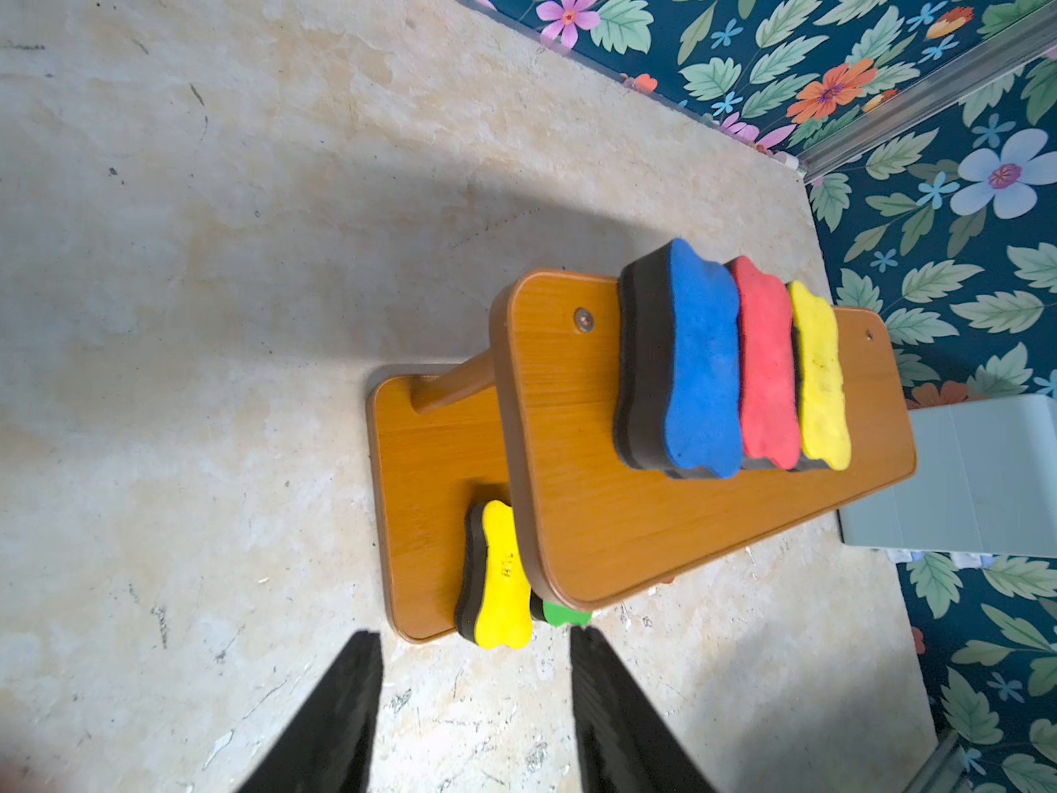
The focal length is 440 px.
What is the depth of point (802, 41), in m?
0.474
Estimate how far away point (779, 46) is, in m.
0.476
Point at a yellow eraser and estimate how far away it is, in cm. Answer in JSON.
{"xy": [823, 411], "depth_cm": 17.5}
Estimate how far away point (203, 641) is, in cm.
19.7
